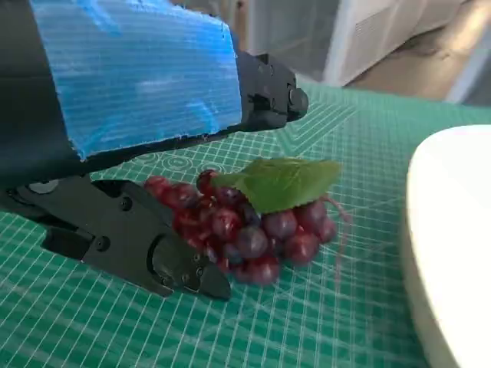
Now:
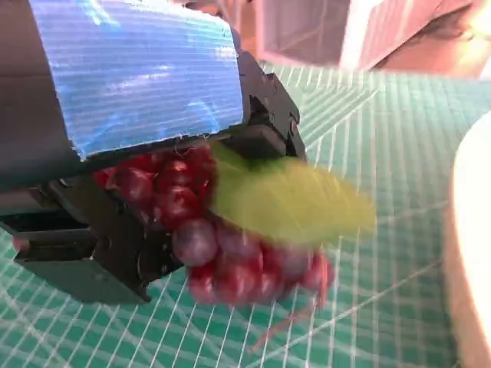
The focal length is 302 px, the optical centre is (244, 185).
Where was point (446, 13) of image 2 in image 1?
[424, 32]
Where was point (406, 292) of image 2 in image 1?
[375, 257]
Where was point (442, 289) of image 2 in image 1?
[399, 256]
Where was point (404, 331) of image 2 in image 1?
[372, 282]
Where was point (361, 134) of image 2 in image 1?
[346, 142]
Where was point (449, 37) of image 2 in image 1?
[425, 55]
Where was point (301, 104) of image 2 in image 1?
hidden
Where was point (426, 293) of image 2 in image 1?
[388, 258]
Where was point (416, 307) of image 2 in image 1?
[381, 267]
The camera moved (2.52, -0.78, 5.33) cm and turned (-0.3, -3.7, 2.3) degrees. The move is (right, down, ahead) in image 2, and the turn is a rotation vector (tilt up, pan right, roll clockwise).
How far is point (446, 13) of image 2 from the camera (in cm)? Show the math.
Same point in image 1: (424, 32)
Lens distortion: small
Without the rotation = (424, 32) rotated by (0.3, 3.7, -2.3) degrees = (445, 16)
Disparity in y = 16 − 13 = 3 px, too small to triangulate
Depth by eye ≈ 236.0 cm
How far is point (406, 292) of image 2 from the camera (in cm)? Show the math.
Same point in image 1: (375, 257)
Lens distortion: small
Without the rotation = (375, 257) rotated by (0.3, 3.7, -2.3) degrees = (402, 252)
Disparity in y = 252 − 292 = -40 px
Pixels from centre = 252 − 185 = 67 px
Depth = (focal length × move down − pixels from centre × move ahead) ÷ disparity = (302 × (-0.78) − 67 × 5.33) ÷ (-40) = (-235.56 − 357.11) ÷ (-40) = -592.67 ÷ (-40) = 14.8 cm
